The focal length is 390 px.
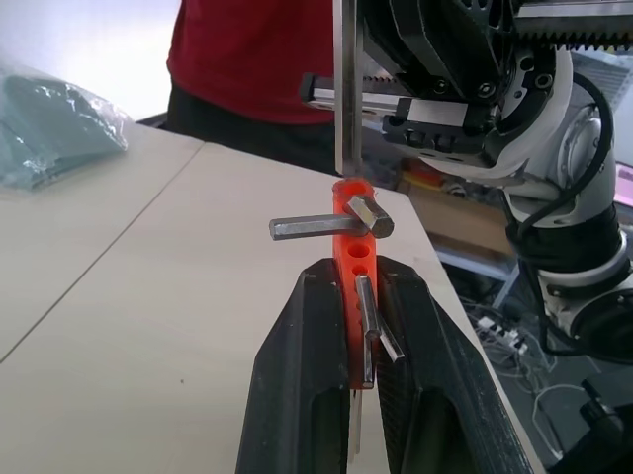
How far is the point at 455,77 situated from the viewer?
0.347 ft

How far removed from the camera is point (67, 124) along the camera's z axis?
1.493 ft

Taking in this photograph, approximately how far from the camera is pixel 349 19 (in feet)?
0.281

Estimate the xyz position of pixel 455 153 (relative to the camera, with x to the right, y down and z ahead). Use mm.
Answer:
(44, -27, 125)

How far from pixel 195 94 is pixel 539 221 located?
694 mm

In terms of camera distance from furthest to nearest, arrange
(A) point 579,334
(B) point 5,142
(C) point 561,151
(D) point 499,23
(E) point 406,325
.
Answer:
(B) point 5,142
(A) point 579,334
(C) point 561,151
(D) point 499,23
(E) point 406,325

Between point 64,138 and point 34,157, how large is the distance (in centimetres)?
4.8

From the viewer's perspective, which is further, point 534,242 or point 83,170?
point 83,170

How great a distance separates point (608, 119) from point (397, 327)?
21.9cm

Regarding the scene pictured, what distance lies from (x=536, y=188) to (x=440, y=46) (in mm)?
171

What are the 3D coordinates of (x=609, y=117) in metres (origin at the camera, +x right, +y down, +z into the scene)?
(0.160, -0.066, 0.211)

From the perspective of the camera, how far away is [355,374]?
71mm

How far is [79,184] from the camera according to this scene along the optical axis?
441 mm

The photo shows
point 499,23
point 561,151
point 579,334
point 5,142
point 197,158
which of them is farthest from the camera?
point 197,158

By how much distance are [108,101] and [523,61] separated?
21.37 inches

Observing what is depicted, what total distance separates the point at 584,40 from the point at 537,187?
5.12 inches

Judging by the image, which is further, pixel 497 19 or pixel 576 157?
pixel 576 157

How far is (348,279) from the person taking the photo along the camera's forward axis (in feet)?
0.260

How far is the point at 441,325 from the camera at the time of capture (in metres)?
0.069

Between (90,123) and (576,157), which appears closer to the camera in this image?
(576,157)

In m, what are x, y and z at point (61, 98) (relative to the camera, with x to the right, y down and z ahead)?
(-0.307, -0.168, 0.464)

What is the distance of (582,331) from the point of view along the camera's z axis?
0.892 ft

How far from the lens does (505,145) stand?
0.140m
